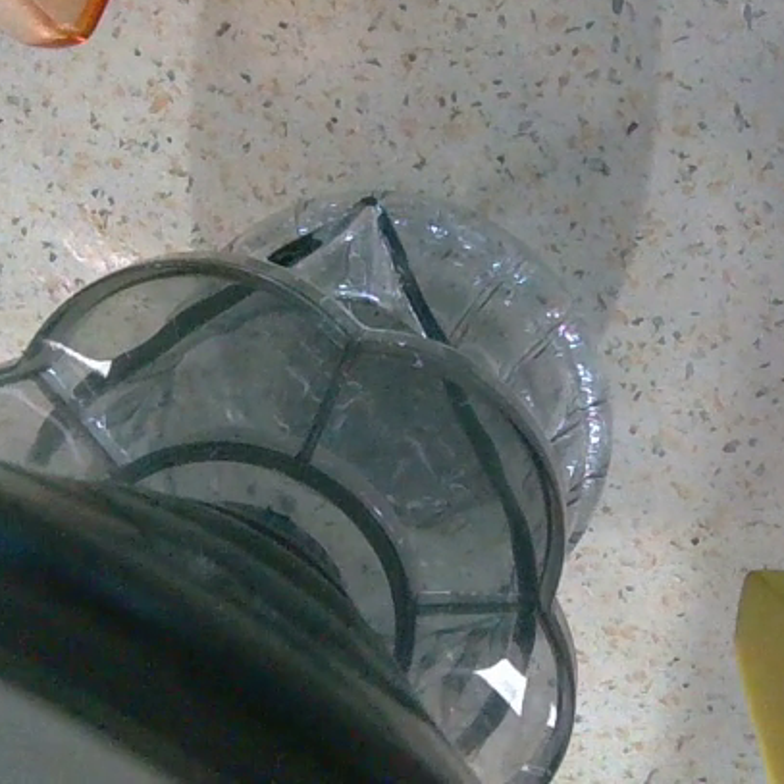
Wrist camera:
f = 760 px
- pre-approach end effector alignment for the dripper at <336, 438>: left: 21 mm, up: 17 mm
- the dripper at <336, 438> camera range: 96 mm
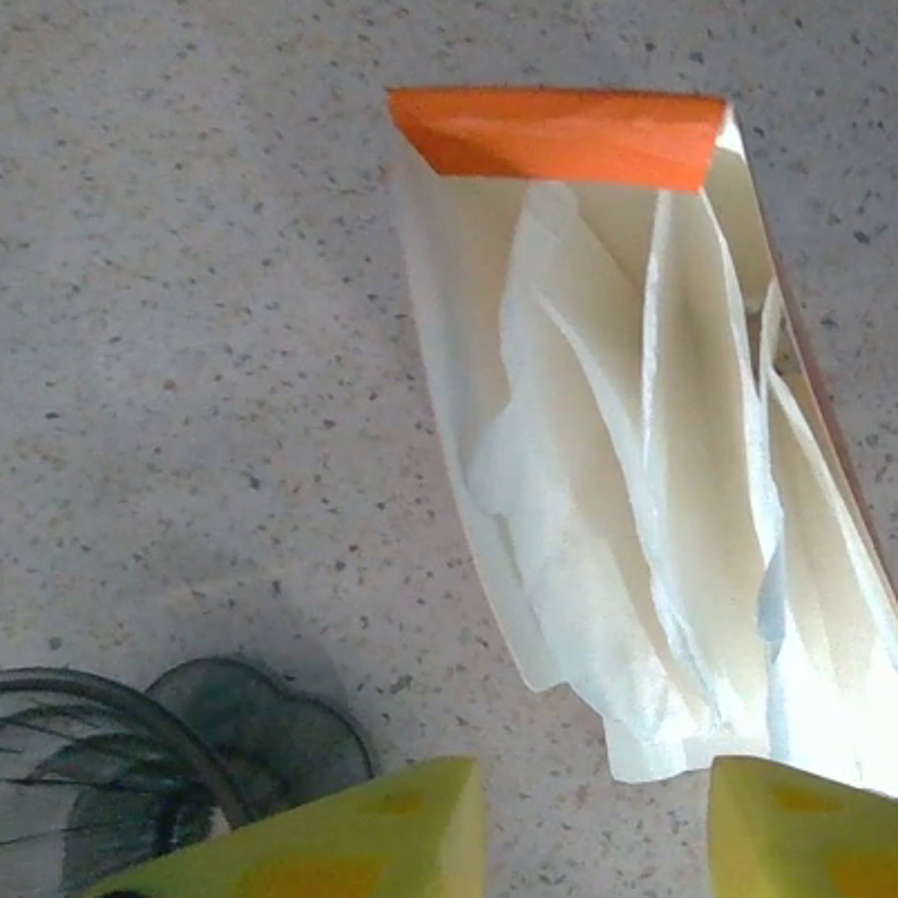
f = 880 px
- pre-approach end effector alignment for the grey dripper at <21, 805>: left: 132 mm, down: 86 mm
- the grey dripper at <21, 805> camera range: 201 mm
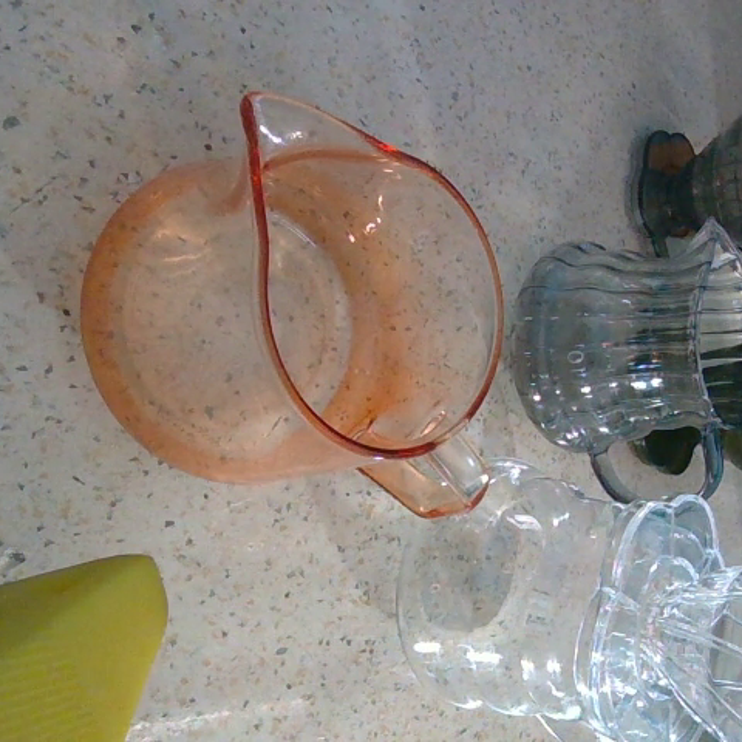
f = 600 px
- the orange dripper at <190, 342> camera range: 195 mm
